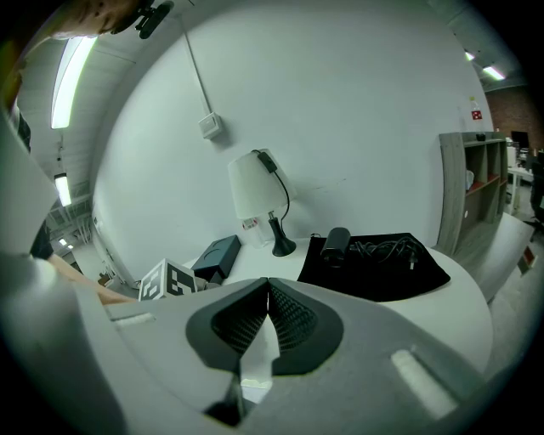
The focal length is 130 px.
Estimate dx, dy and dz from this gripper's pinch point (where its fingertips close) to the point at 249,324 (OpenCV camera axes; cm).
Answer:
(-0.8, 2.5, -3.1)

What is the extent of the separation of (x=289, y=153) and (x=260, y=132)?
142mm

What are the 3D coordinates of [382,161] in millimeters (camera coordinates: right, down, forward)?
(443, -210, 387)

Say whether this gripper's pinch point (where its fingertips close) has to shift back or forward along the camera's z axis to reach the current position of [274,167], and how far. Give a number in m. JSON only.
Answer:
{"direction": "forward", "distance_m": 0.219}

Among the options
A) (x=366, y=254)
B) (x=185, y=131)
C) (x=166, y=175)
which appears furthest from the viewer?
(x=166, y=175)

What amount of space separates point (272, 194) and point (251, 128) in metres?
0.329

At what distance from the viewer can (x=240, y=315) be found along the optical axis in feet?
0.224

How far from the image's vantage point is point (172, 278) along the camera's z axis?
0.441 feet

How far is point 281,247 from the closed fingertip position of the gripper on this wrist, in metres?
0.374

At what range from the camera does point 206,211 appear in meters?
0.627

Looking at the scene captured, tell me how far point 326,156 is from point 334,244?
326mm

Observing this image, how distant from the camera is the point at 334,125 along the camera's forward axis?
0.387 m

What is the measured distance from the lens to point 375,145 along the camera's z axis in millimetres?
374

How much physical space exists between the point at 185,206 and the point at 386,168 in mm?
981

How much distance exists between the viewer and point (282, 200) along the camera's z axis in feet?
1.119

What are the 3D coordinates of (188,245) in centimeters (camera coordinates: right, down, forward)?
(-53.5, 20.2, 74.5)

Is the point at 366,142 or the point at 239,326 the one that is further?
the point at 366,142

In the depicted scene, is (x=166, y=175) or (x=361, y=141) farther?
(x=166, y=175)

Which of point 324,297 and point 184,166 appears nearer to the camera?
point 324,297

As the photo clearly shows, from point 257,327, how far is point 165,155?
0.869 m

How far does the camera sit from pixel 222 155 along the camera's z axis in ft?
1.691

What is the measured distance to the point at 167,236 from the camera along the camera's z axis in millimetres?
777

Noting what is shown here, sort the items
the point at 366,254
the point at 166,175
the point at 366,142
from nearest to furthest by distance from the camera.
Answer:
the point at 366,254, the point at 366,142, the point at 166,175

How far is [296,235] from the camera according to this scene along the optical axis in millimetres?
565

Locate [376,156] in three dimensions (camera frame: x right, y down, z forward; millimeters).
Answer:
(414, -227, 387)

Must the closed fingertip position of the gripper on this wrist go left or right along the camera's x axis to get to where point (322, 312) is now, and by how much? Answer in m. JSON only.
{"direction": "right", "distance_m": 0.035}

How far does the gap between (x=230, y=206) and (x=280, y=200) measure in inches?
13.07
